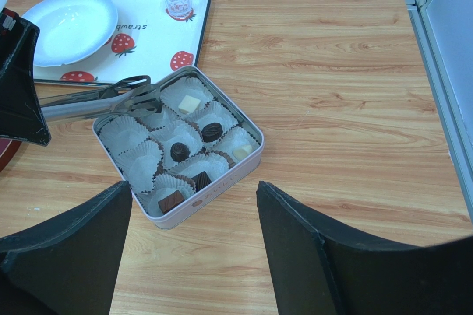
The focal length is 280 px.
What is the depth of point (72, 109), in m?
0.310
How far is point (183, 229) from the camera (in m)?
0.380
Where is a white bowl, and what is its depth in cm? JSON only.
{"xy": [76, 22], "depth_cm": 56.7}
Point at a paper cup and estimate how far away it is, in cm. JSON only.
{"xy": [139, 162], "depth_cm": 40.8}
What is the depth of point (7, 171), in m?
0.450
